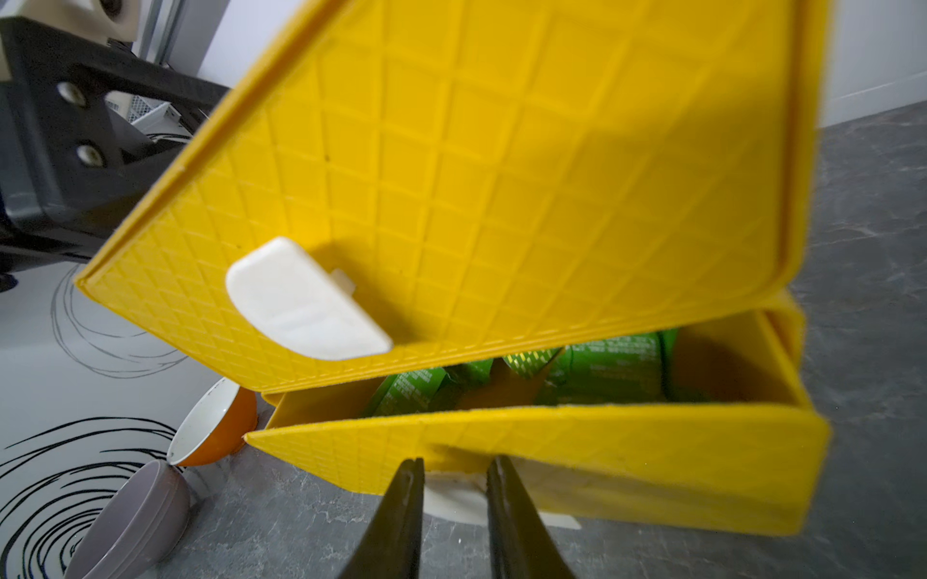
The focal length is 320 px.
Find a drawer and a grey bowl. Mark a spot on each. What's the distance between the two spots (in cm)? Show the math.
Drawer: at (542, 167), depth ≈ 5.1 cm
Grey bowl: at (136, 529), depth ≈ 33.1 cm
Offset in the image plane ≈ 42.1 cm
Depth offset = 33.1 − 5.1 = 28.0 cm
Total distance = √(offset in the image plane² + depth offset²) = √(42.1² + 28.0²) = 50.6 cm
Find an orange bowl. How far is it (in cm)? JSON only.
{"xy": [233, 411], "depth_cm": 39.9}
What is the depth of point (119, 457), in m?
0.484
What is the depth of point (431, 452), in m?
0.094
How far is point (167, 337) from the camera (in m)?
0.125
